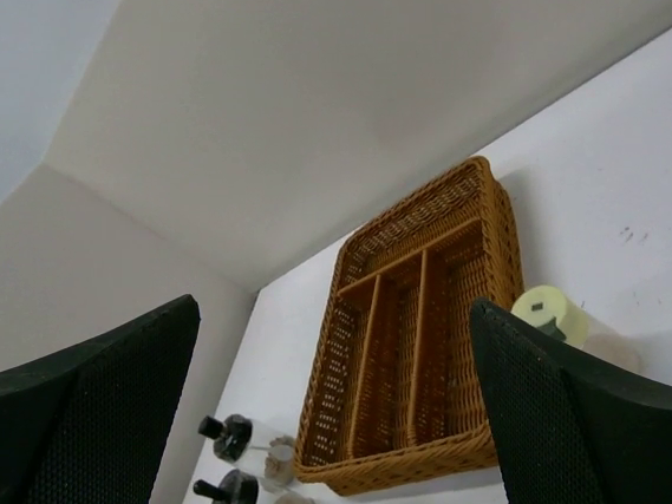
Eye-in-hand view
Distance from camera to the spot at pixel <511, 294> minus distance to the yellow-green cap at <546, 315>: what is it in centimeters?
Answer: 14.1
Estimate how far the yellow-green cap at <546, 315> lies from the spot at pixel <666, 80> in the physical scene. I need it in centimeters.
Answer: 37.6
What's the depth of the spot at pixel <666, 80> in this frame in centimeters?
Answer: 50.9
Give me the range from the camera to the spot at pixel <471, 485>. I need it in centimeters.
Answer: 41.9
